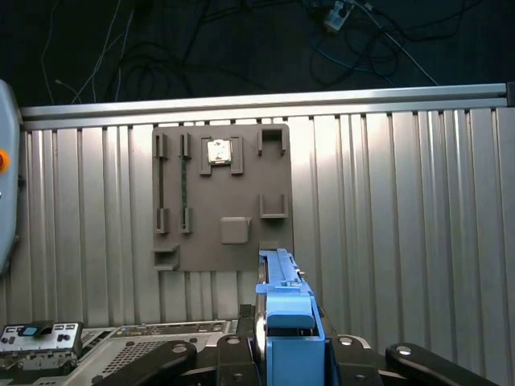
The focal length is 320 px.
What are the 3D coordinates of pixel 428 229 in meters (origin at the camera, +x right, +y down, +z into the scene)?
(0.259, 0.049, 0.479)

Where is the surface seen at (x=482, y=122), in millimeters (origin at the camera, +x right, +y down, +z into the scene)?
(346, -115, 485)

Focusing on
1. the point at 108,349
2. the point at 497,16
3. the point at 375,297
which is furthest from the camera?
the point at 497,16

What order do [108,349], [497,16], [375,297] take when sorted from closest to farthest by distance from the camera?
[108,349], [375,297], [497,16]

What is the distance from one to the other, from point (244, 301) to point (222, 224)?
18.9 cm

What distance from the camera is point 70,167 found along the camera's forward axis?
489mm

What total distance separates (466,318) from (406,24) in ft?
4.29

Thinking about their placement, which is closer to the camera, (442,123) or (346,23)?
(442,123)

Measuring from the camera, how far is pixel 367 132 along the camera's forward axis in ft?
1.59

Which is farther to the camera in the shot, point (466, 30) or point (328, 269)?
point (466, 30)

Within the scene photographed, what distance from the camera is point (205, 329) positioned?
439mm

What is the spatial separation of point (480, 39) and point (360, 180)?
52.22 inches

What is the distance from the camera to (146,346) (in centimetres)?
39.3

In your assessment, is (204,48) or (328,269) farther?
(204,48)

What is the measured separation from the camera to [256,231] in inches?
18.68

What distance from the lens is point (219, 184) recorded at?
0.48 meters

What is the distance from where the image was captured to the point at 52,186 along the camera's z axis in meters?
0.49

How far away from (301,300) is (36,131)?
1.758ft

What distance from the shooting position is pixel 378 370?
0.10 metres

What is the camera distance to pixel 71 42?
1.37 meters

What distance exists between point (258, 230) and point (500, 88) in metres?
0.43

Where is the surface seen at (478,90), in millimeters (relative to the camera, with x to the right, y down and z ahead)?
(340, -164, 484)

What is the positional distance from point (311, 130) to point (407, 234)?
214 mm
